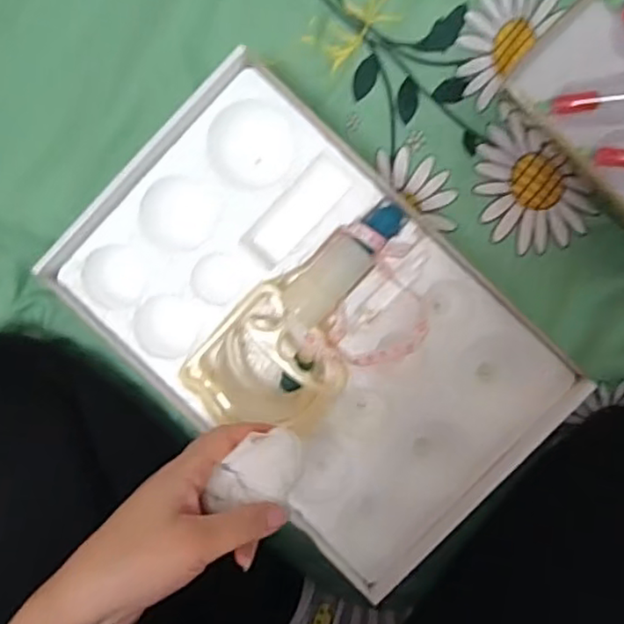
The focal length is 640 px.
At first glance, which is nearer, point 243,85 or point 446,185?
point 243,85

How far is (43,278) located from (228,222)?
141mm

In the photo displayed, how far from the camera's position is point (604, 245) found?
0.504 metres

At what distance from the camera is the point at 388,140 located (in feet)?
1.675

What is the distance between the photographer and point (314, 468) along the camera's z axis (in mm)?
503

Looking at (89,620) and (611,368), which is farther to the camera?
(611,368)

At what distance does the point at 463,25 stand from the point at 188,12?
0.718ft

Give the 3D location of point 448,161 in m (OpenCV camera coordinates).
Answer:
(0.109, -0.120, 0.510)

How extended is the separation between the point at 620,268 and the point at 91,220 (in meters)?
0.405

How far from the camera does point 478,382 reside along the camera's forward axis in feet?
1.647

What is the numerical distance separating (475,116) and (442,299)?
0.493 ft

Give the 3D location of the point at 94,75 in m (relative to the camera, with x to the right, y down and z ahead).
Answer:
(-0.175, -0.190, 0.514)

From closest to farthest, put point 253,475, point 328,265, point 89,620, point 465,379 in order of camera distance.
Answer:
1. point 89,620
2. point 253,475
3. point 328,265
4. point 465,379

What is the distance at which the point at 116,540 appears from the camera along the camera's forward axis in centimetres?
32.7

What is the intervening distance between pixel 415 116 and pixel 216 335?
0.232m

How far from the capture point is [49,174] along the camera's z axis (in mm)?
515

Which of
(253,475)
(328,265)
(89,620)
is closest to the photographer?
(89,620)

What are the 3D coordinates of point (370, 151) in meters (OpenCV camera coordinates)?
(0.047, -0.129, 0.515)

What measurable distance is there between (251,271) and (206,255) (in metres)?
0.038

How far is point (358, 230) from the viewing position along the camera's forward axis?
0.442 m

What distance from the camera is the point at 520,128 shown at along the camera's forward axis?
0.515m

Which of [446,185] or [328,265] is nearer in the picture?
[328,265]

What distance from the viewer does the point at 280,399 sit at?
505 mm
